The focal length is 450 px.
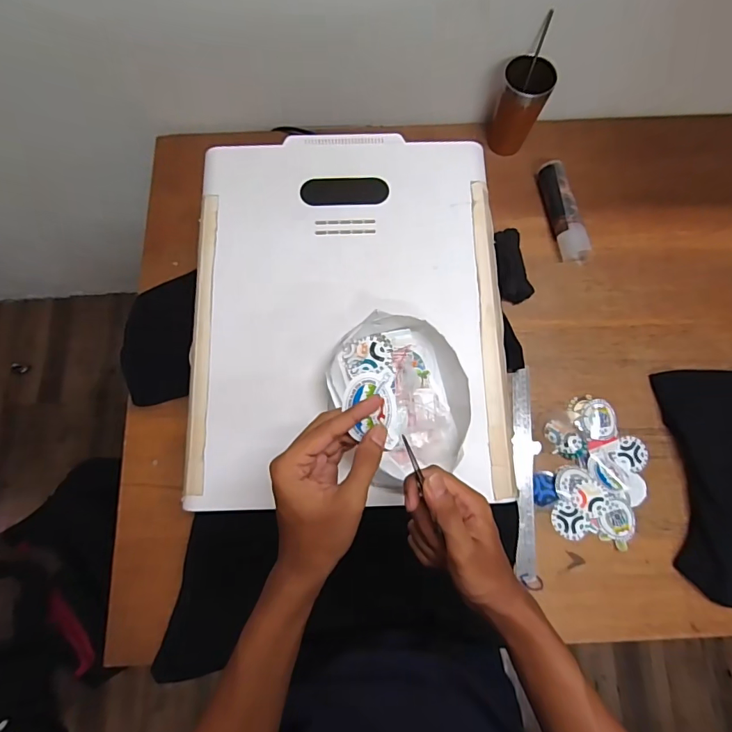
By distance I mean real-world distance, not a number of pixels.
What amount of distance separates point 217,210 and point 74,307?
4.349ft

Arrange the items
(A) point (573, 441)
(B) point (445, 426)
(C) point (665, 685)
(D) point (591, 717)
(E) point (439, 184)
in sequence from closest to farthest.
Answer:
(D) point (591, 717), (B) point (445, 426), (E) point (439, 184), (A) point (573, 441), (C) point (665, 685)

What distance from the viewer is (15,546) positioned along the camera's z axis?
808 millimetres

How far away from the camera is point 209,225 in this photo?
623 millimetres

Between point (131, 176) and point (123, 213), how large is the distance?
12.5 centimetres

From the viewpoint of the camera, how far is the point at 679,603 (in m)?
0.655

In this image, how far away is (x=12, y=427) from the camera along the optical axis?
1512 mm

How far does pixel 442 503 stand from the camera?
362 mm

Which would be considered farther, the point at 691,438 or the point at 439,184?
the point at 691,438

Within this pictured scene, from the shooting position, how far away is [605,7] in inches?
32.95

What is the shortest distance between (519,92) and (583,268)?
1.012 feet

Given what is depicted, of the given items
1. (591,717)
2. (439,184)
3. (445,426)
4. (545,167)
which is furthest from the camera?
(545,167)

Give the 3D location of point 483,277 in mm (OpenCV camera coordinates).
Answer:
(157, -118, 600)

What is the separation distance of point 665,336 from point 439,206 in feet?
1.500

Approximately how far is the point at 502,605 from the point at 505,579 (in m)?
0.019

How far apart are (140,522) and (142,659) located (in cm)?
18.1

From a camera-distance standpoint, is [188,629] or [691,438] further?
[691,438]

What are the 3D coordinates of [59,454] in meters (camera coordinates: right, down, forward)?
(-1.021, 0.293, 1.500)

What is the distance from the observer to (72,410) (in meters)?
1.556

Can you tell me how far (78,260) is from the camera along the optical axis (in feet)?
5.118

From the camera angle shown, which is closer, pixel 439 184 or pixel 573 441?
pixel 439 184

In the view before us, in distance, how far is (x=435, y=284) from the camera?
59.7 cm

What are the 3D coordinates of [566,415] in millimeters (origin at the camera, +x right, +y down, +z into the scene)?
(318, 79, 716)
